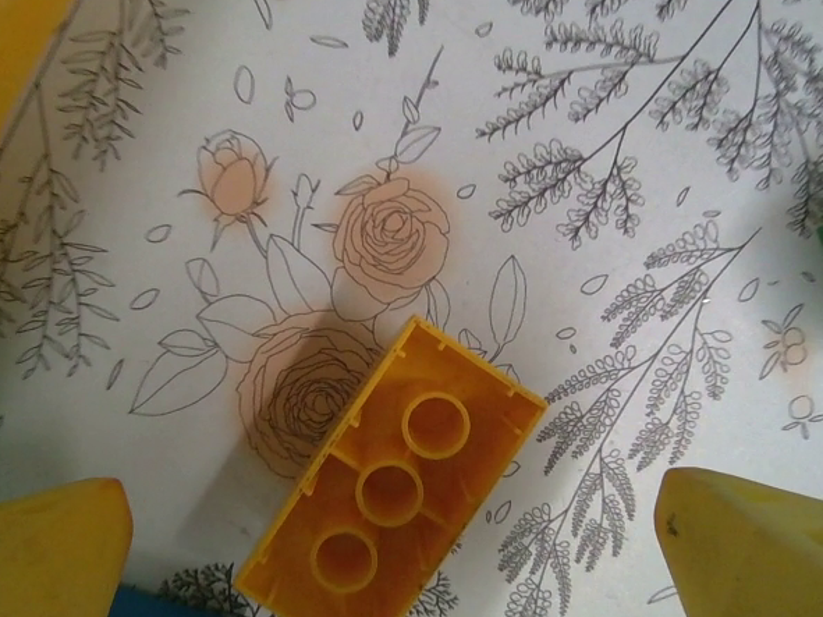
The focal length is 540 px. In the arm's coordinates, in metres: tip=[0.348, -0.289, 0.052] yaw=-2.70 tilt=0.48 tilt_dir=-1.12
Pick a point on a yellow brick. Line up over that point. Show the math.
Yellow brick: at (393, 490)
Spot straight below the gripper: (392, 479)
Offset right in the picture ≈ 0.001 m
Offset up in the picture ≈ -0.004 m
Picture right, in the arm's axes = (cos(yaw), sin(yaw)) = (cos(-2.70), sin(-2.70)) = (-0.904, -0.427)
Picture up, in the arm's axes = (-sin(yaw), cos(yaw)) = (0.427, -0.904)
Move = offset right × picture right + offset up × picture up = 0.001 × (-0.904, -0.427) + (-0.004) × (0.427, -0.904) = (-0.003, 0.003) m
New position = tip + move = (0.348, -0.289) + (-0.003, 0.003) = (0.345, -0.286) m
Distance to move = √((-0.003)² + 0.003²) = 0.004 m
Lined up to begin with (within 0.02 m)? 0.004 < 0.02, so yes
